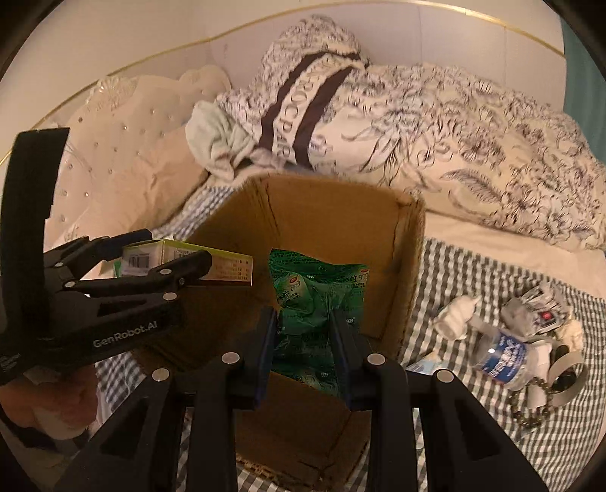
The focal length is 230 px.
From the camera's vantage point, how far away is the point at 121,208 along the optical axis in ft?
1.453

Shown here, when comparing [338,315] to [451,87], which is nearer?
[338,315]

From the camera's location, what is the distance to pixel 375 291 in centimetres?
32.2

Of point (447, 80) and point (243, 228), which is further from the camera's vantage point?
point (447, 80)

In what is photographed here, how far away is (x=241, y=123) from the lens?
0.496m

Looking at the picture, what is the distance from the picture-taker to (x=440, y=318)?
25.0cm

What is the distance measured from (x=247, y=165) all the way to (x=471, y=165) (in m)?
0.597

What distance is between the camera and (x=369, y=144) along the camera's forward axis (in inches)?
15.15

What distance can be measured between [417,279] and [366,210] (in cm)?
12.7

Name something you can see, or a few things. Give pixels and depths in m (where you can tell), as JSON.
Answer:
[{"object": "water bottle", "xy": [500, 356]}, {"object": "green medicine pouch", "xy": [318, 299], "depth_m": 0.136}, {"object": "open cardboard box", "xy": [326, 212], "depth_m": 0.303}]

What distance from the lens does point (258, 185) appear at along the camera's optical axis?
12.27 inches

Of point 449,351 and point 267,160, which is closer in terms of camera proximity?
point 449,351

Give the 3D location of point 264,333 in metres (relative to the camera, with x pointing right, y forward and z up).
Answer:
(-0.016, 0.094, -0.034)

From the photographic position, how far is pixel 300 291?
133 millimetres

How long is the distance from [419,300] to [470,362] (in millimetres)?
122

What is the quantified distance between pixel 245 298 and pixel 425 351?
268 mm

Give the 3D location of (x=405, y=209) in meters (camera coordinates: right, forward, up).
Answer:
(0.113, 0.237, 0.050)

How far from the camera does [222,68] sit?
3.874 feet
